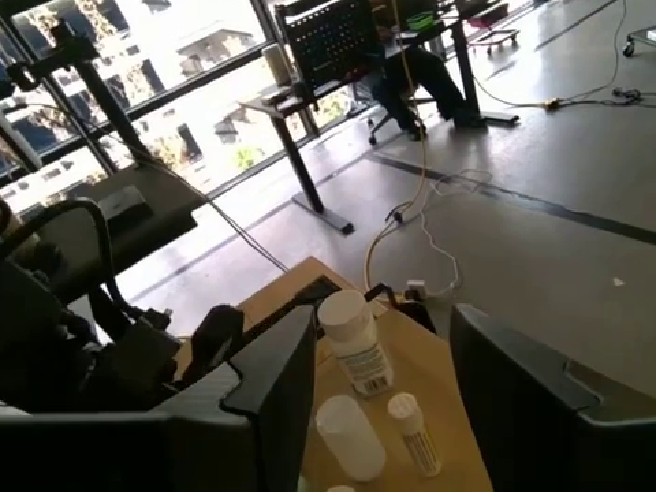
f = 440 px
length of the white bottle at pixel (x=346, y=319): 9.1 centimeters
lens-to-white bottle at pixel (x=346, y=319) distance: 33.6 centimeters
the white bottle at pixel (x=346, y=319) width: 3.7 centimeters
